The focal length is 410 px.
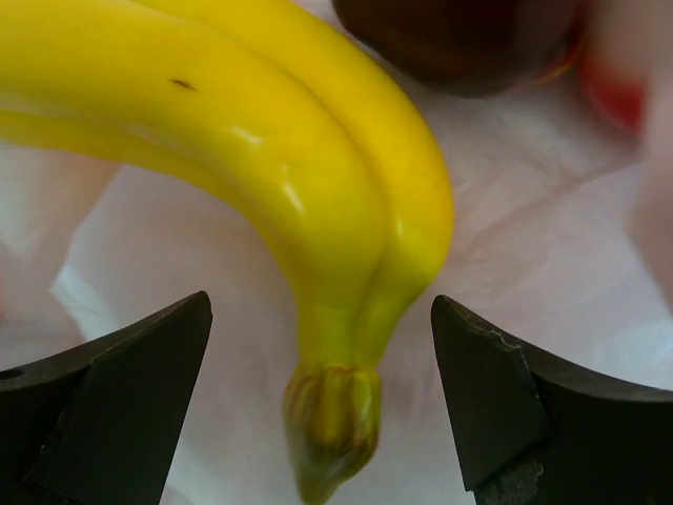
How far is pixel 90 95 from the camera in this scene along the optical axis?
10.9cm

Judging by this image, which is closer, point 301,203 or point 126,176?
point 301,203

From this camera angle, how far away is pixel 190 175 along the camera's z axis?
14.3 cm

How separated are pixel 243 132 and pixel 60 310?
15.8 cm

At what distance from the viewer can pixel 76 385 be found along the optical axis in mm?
74

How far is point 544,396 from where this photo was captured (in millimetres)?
73

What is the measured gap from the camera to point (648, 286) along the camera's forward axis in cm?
14.6

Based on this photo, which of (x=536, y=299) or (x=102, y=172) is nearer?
(x=536, y=299)

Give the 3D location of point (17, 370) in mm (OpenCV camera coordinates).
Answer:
(-62, 22, 79)

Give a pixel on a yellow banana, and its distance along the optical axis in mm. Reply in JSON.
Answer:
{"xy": [306, 201], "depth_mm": 108}

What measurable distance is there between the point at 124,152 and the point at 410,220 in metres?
0.100

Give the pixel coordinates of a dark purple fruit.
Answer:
[463,43]

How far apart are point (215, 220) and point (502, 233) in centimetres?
12.0

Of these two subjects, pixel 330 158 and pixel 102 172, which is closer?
pixel 330 158

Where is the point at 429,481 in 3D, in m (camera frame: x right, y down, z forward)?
(0.037, 0.088, 0.162)

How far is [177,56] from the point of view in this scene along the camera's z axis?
4.16 inches

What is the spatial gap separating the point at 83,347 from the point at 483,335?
0.097 m

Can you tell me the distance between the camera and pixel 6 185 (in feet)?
0.684

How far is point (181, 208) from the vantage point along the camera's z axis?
0.612 ft
